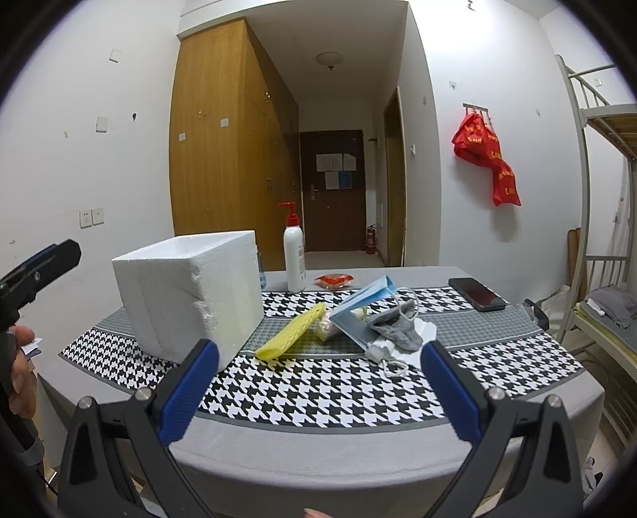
true distance the white foam box at pixel (191, 291) to the grey sock at pixel (396, 327) (cm): 27.4
depth of the grey sock at pixel (396, 327) (cm): 33.1
the surface at (190, 178)/the surface at (345, 89) closer to camera: surface at (190, 178)
nearer item, the houndstooth table at pixel (319, 383) vs the surface at (362, 220): houndstooth table at pixel (319, 383)
